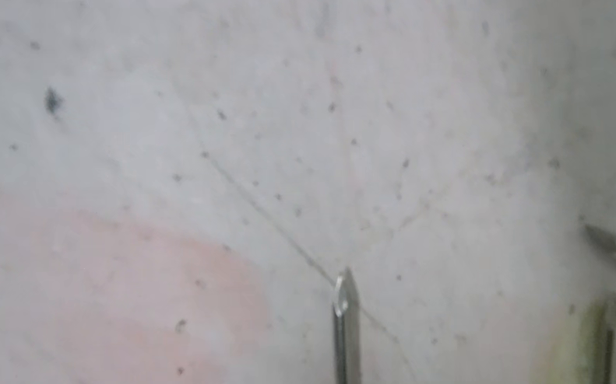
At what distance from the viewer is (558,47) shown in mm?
74

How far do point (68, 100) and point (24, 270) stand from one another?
0.026 m

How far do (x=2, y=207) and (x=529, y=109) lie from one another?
0.266 ft

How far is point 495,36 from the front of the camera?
0.247 feet

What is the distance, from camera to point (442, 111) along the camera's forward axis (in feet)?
0.255

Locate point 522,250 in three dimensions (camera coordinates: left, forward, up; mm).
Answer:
(-34, 78, -9)

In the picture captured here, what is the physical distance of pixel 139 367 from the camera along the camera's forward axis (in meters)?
0.090

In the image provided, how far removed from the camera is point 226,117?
8.3 cm

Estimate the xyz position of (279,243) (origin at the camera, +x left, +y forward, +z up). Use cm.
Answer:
(0.4, 8.4, -0.8)

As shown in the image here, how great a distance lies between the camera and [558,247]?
7.7cm

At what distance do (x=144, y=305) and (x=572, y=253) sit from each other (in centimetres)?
6.9

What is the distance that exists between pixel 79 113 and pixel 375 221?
0.046 m

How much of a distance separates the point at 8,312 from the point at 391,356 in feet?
0.203

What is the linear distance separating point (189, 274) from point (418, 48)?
0.157 feet

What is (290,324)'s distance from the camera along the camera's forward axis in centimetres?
8.5

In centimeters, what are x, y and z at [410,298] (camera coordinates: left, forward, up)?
(-1.7, 8.2, -1.6)

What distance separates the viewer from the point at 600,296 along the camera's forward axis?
0.077m

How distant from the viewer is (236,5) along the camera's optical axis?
0.080m
